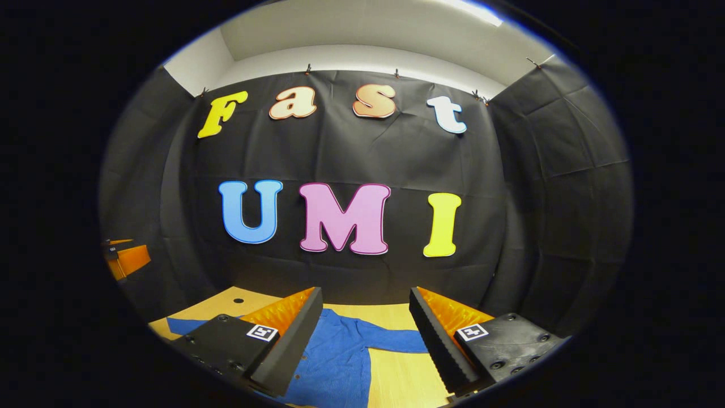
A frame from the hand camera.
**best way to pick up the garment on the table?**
Pinch a fold of fabric and lift slowly.

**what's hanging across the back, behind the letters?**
It's a black cloth backdrop.

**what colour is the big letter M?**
The M is pinkish purple.

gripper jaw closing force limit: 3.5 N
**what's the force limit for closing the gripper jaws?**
The closing force limit is 3.5 N.

**Is point (357, 239) nearer than 41 cm to the camera or not? True or false?**
False.

